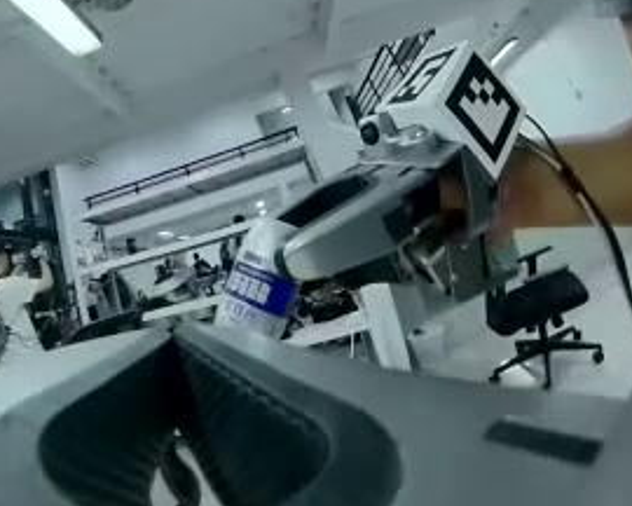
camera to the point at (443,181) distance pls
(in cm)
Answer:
21.5 cm
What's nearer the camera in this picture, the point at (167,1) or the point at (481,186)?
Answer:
the point at (481,186)
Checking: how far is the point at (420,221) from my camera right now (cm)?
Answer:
22.2 cm
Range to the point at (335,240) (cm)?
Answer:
20.7 cm
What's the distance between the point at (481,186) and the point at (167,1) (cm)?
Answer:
264.5 cm
